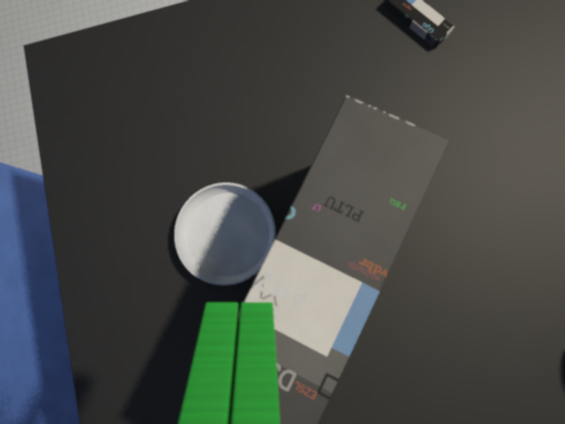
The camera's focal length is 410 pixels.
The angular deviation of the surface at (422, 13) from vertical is 90°.
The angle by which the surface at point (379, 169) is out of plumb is 90°.
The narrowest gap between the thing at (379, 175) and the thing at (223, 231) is 0.012 metres.
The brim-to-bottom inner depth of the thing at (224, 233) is 0.013 metres.
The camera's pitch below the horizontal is 82°.
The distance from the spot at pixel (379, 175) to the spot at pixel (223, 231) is 0.185 metres.
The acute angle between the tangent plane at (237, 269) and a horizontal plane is 1°.
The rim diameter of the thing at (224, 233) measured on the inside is 0.088 metres.
